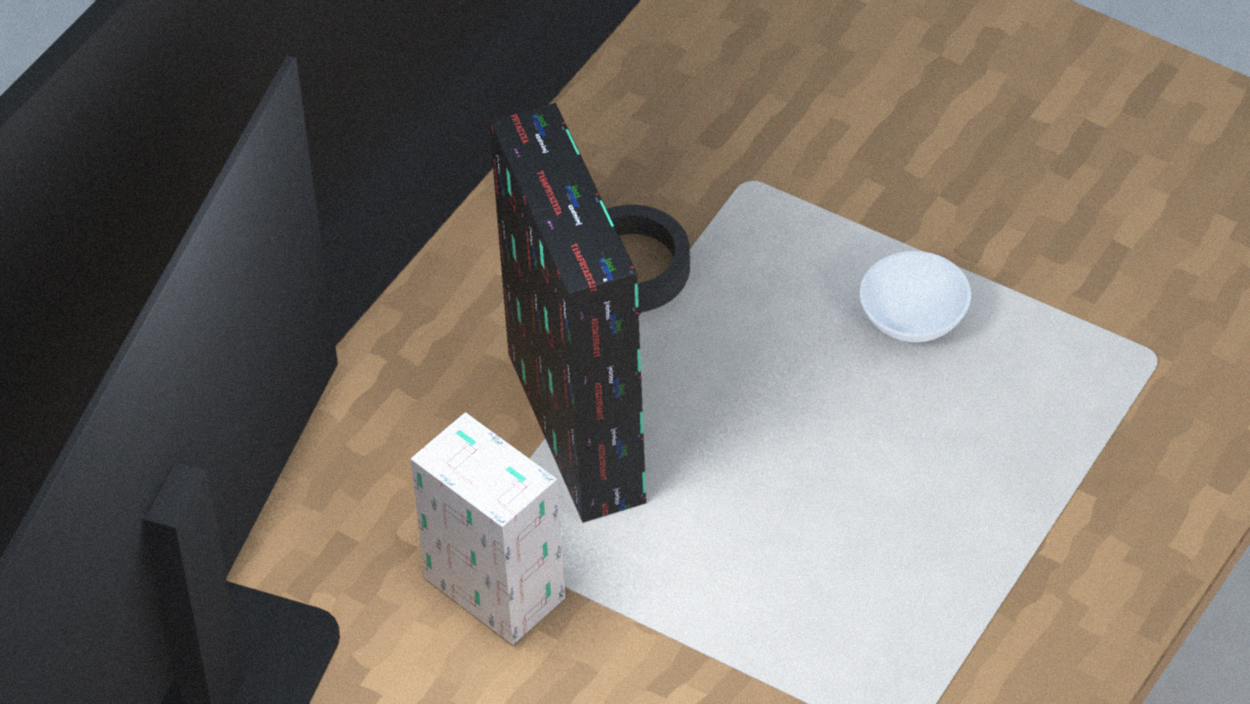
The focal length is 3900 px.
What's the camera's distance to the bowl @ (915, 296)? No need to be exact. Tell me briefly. Somewhere near 330 cm.
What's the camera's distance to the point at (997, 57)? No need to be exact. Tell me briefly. Somewhere near 348 cm.
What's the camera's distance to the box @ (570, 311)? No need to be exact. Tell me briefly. Somewhere near 296 cm.
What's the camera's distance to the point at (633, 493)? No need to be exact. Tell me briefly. Somewhere near 316 cm.
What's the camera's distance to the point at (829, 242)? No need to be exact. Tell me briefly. Somewhere near 335 cm.
